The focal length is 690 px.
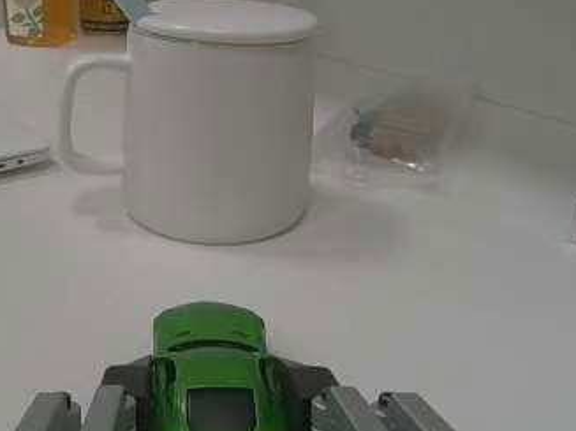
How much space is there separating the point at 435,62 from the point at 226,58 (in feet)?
1.161

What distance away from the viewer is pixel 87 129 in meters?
0.445

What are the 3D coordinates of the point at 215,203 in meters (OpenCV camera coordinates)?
(-0.032, -0.005, 0.304)

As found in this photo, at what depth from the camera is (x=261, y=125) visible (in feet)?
0.973

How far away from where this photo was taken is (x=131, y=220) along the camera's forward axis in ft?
1.070

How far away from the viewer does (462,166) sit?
43.2 centimetres

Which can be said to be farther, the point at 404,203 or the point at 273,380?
the point at 404,203

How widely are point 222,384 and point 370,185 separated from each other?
22.0cm

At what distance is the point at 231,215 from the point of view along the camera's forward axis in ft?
1.009

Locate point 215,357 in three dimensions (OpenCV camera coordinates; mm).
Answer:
(-21, 42, 200)

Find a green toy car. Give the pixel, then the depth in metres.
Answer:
[212,379], 0.192 metres

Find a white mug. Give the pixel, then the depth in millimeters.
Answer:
(215, 116), 288 millimeters

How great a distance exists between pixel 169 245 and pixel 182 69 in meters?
0.079

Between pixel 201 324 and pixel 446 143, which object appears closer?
pixel 201 324

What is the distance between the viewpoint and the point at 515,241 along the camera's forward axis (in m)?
0.343

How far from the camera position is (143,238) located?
0.312 m

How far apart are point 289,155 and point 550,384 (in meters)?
0.138

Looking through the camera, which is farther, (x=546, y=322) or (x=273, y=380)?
(x=546, y=322)

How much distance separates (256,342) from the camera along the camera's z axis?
219 millimetres
